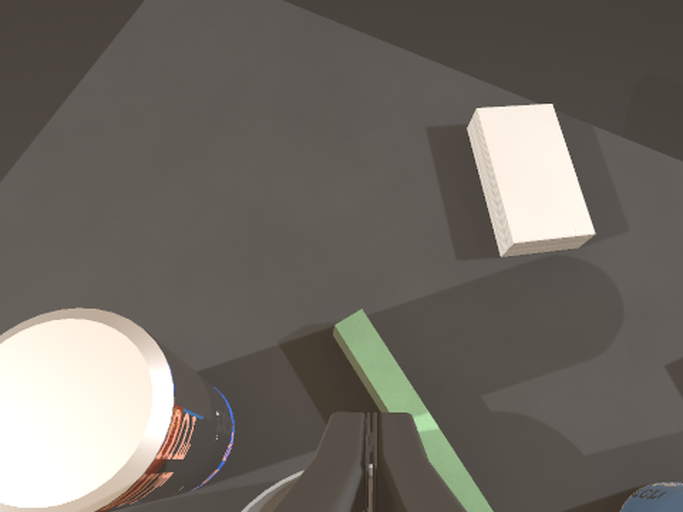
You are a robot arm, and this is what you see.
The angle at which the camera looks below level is 68 degrees.
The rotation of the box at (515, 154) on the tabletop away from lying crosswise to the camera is 82 degrees.
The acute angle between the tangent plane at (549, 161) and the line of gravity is 90 degrees.
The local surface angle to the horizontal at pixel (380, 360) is 0 degrees.
